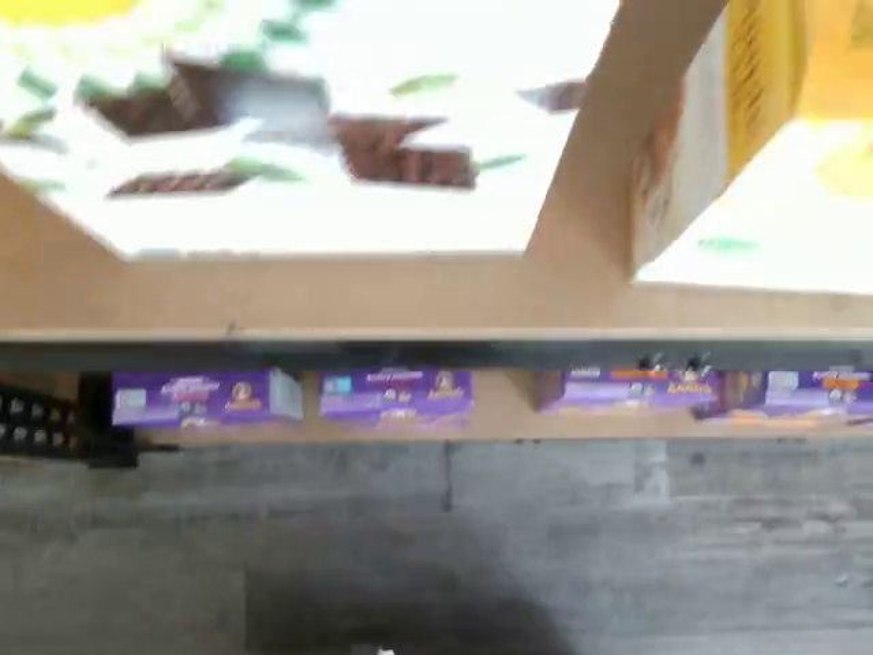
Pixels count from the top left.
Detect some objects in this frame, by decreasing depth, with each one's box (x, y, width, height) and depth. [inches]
purple box: [694, 371, 179, 56], 29.2 in
purple box: [321, 368, 152, 59], 29.1 in
purple box: [113, 368, 190, 59], 29.0 in
purple box: [537, 367, 179, 46], 29.0 in
white food box: [0, 0, 618, 258], 7.3 in
yellow and white box: [632, 0, 241, 293], 7.3 in

